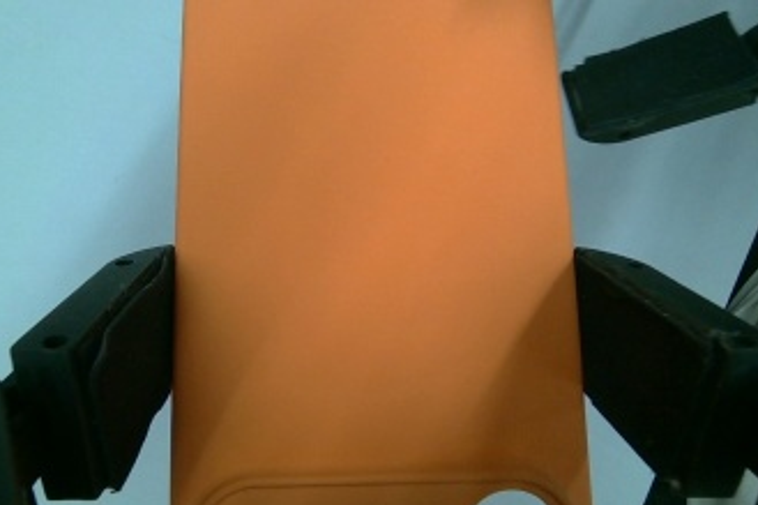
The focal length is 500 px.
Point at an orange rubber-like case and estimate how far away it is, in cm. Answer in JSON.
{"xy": [379, 381], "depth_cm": 8.3}
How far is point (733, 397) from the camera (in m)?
0.06
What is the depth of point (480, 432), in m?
0.08
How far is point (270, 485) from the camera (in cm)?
8.0
